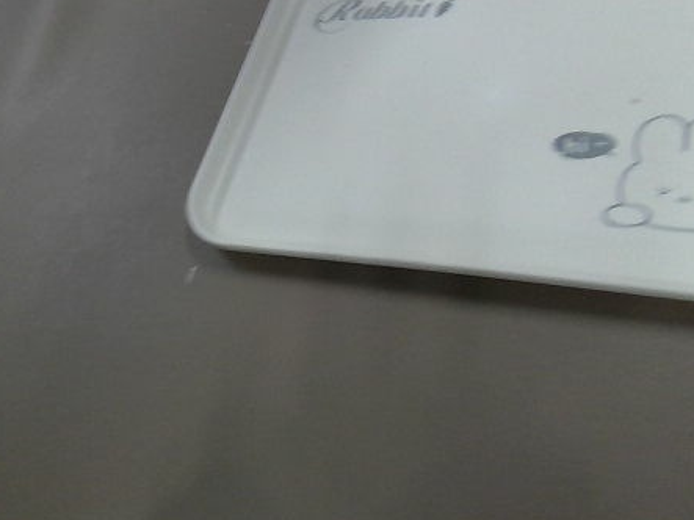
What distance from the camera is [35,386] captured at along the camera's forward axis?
0.392 metres

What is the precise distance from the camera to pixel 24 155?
487 millimetres

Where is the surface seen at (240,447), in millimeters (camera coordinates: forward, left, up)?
(338, 50, -88)

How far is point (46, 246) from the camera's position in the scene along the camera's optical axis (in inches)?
17.28

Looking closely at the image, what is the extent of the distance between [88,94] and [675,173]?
37.4 centimetres

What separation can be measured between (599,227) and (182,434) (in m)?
0.220

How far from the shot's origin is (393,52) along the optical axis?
42.4 centimetres

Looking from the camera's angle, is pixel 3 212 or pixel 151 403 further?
pixel 3 212

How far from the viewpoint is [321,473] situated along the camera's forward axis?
320 millimetres

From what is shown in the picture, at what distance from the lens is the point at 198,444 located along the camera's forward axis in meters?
0.346

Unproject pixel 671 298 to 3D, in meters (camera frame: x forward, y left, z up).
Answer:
(0.307, -0.136, -0.016)

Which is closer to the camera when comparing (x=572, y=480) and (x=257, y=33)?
(x=572, y=480)

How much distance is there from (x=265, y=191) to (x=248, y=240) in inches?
1.27

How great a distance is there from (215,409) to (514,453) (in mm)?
143

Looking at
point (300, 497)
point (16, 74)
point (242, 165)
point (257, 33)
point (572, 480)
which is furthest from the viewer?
point (16, 74)

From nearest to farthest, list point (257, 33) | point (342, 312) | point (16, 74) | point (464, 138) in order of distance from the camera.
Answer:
point (342, 312)
point (464, 138)
point (257, 33)
point (16, 74)

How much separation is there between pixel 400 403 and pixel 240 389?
0.265 ft

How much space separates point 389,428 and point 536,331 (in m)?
0.078

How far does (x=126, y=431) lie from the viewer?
0.361 meters

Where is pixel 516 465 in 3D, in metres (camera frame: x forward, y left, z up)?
(0.297, -0.069, -0.084)

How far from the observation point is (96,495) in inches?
13.75

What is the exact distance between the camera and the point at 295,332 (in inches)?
14.09

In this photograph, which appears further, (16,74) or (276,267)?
(16,74)
